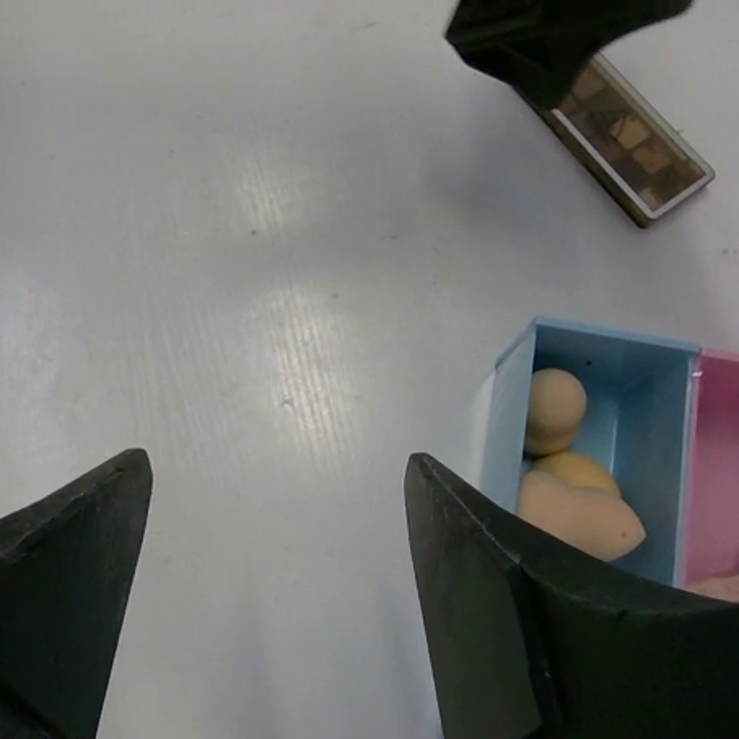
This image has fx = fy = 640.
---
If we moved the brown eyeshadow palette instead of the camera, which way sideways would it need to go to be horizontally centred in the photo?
Left.
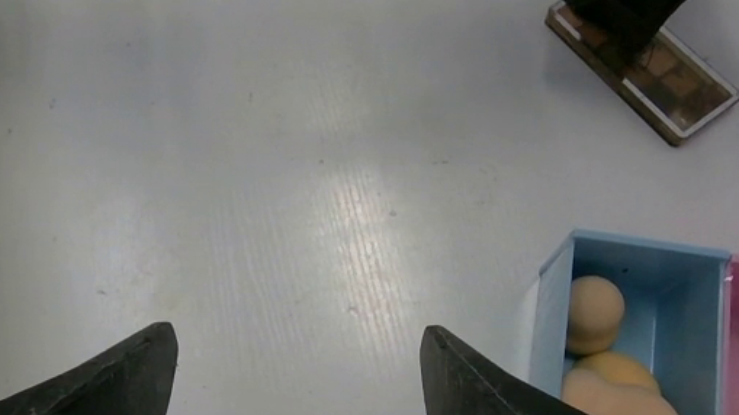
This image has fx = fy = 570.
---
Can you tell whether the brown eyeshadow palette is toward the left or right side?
Right.
